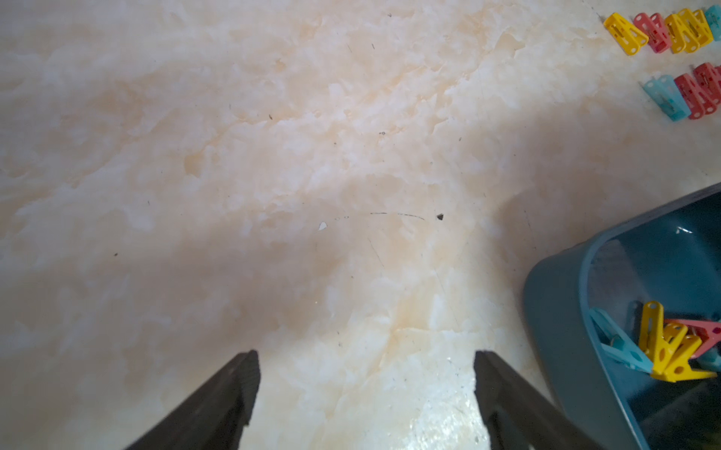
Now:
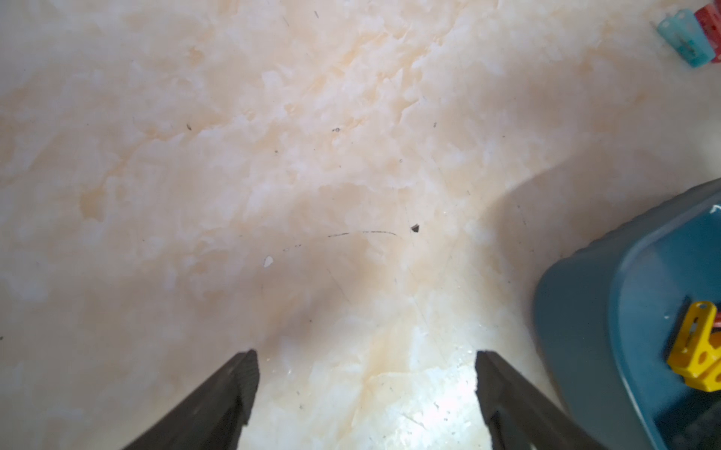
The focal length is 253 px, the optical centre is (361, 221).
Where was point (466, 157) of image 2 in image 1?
[484, 167]
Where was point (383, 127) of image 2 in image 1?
[419, 135]
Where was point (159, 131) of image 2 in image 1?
[248, 116]
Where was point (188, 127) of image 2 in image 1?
[270, 117]
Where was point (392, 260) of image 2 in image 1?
[420, 238]
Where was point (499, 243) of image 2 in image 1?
[507, 238]
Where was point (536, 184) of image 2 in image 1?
[540, 195]
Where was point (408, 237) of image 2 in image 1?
[434, 223]
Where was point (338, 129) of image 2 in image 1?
[384, 133]
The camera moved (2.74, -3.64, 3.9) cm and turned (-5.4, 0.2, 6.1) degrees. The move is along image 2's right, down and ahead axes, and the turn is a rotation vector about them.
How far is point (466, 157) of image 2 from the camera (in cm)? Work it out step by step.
Match in image 1: (484, 167)
Lens distortion: small
Corrected for the turn = (484, 167) rotated by (5.4, -0.2, -6.1) degrees = (478, 128)
Disparity in y = 128 - 157 = -29 px
Pixels from centre = 128 - 221 = -93 px
Depth = (focal length · move down - pixels from centre · move ahead) / disparity = (253 · (-3.64) - (-93) · 3.9) / (-29) = (-920.92 - (-362.7)) / (-29) = -558.22 / (-29) = 19.2 cm
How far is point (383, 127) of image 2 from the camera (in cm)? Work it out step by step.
Match in image 1: (419, 135)
Lens distortion: small
Corrected for the turn = (419, 135) rotated by (5.4, -0.2, -6.1) degrees = (409, 102)
Disparity in x = 409 - 383 = 26 px
Pixels from centre = 409 - 361 = 48 px
Depth = (focal length · move right - pixels from centre · move ahead) / disparity = (253 · 2.74 - 48 · 3.9) / 26 = (693.22 - 187.2) / 26 = 506.02 / 26 = 19.5 cm
